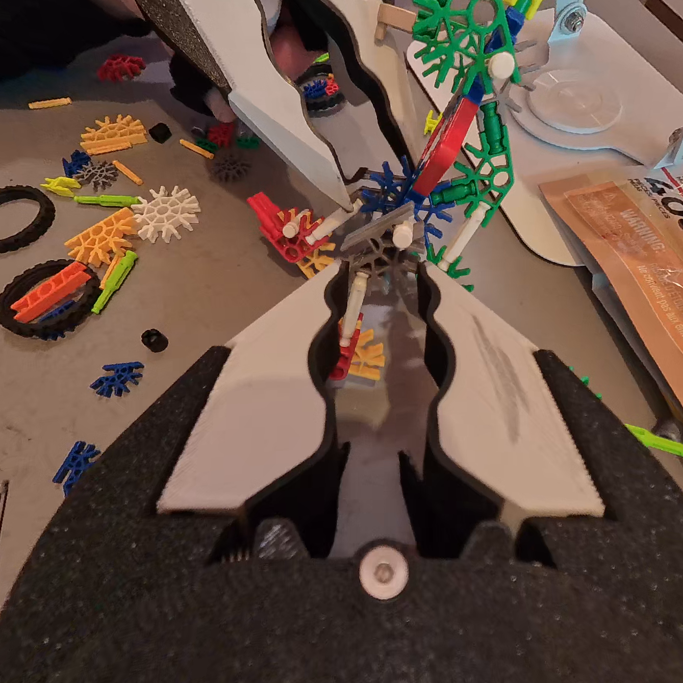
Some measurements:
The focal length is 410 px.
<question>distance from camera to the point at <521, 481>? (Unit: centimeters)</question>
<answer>Estimated at 6.5 cm.</answer>
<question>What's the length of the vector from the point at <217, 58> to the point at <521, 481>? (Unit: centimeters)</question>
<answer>It's about 17.5 cm.</answer>
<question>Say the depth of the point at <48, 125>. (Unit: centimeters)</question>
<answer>28.5 cm, roughly.</answer>
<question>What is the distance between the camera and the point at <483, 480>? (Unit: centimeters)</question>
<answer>Approximately 6.7 cm.</answer>
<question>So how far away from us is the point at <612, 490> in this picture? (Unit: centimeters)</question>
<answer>It's roughly 6.3 cm from the lens.</answer>
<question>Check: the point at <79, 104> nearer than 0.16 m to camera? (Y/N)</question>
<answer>N</answer>
